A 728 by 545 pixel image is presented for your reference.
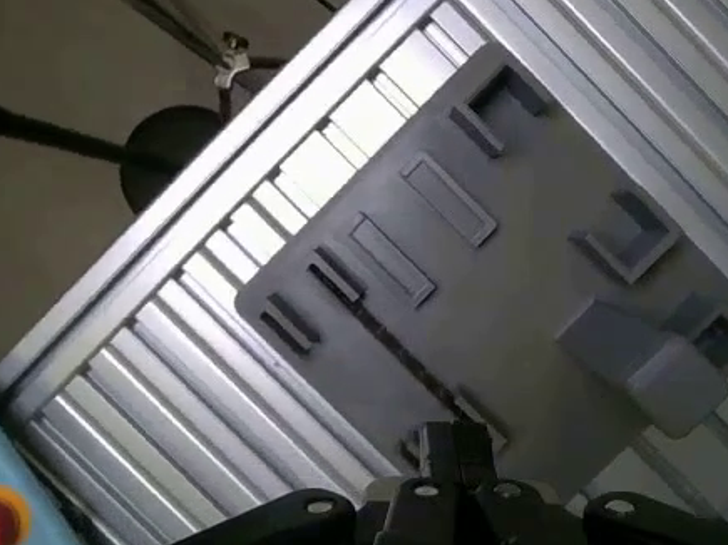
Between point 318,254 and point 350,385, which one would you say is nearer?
point 318,254

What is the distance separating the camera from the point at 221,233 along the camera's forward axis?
0.380m

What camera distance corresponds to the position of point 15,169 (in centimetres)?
118.3

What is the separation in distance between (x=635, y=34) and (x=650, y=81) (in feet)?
0.090

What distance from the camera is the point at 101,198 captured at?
1177 mm

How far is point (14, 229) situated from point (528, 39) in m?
1.092

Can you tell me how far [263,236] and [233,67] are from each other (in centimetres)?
53.5

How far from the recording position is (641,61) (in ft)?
1.163

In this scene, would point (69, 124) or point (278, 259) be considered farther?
point (69, 124)

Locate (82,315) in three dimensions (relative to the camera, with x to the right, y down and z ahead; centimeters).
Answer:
(-16.2, 2.5, 39.0)

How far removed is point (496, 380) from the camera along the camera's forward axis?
36.7cm

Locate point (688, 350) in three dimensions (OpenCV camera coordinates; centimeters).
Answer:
(11.4, 2.7, 22.5)

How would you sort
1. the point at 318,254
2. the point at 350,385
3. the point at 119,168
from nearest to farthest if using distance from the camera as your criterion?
the point at 318,254
the point at 350,385
the point at 119,168

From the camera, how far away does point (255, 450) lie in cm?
38.8

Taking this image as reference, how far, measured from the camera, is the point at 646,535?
10.7 centimetres

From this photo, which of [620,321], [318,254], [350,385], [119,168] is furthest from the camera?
[119,168]

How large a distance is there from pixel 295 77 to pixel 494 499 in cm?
29.9

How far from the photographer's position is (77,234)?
3.888ft

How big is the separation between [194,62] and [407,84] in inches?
34.74

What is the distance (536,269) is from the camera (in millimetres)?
361

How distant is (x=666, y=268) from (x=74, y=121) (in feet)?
3.562

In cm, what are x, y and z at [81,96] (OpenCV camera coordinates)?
(-48.8, -30.6, 116.6)
